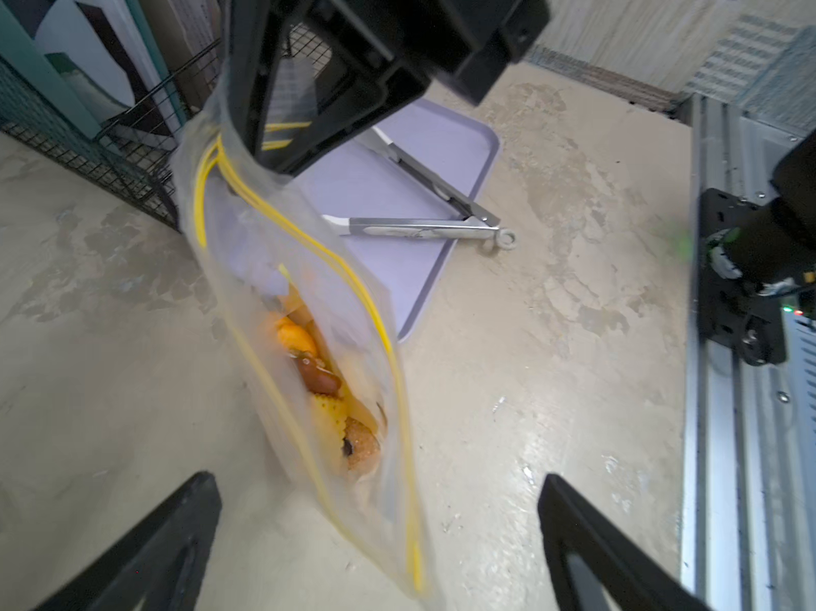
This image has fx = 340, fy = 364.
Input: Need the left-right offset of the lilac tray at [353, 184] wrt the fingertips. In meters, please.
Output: left 0.030 meters
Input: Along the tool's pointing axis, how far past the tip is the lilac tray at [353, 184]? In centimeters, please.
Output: about 30.9 centimeters
